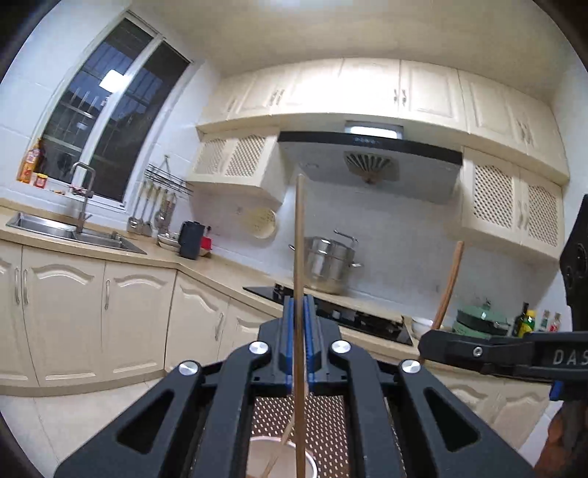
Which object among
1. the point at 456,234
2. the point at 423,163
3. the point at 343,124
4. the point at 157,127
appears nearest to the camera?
the point at 423,163

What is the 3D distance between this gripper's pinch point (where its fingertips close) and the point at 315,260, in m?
0.892

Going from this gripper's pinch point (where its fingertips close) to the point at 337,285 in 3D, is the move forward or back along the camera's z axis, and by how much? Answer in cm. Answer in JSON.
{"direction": "forward", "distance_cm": 89.6}

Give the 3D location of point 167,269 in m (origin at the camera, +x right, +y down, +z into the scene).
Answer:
(-0.655, 0.121, 1.029)

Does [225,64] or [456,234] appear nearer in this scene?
[456,234]

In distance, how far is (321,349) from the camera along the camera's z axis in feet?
0.259

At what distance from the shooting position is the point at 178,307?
104.6 cm

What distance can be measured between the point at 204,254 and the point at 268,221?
57.0 centimetres

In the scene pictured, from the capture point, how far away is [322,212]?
142.8cm

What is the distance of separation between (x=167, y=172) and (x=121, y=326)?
1117 mm

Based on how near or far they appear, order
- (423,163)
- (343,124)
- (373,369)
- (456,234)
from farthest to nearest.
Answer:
(343,124)
(456,234)
(423,163)
(373,369)

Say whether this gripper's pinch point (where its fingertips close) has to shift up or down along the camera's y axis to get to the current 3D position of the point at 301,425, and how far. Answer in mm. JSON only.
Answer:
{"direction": "down", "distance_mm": 65}

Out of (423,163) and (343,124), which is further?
(343,124)

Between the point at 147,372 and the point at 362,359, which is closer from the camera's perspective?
the point at 362,359

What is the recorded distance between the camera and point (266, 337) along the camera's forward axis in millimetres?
87

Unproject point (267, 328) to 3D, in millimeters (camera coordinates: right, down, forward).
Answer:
(-12, 36, 94)

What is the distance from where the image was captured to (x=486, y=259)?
95.8 centimetres

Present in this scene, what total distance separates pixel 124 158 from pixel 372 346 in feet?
5.745

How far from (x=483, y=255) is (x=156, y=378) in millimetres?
2070

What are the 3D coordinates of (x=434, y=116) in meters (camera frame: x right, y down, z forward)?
(0.676, -0.630, 0.806)

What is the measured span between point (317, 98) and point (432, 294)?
1280 millimetres

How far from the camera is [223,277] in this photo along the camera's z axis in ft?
3.585

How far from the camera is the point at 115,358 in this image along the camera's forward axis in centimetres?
75.6

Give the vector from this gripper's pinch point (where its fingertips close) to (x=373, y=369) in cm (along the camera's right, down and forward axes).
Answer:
(2.6, 0.6, -6.7)

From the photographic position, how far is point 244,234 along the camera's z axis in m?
1.641

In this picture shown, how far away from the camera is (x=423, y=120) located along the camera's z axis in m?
0.828

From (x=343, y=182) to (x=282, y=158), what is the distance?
1.388 ft
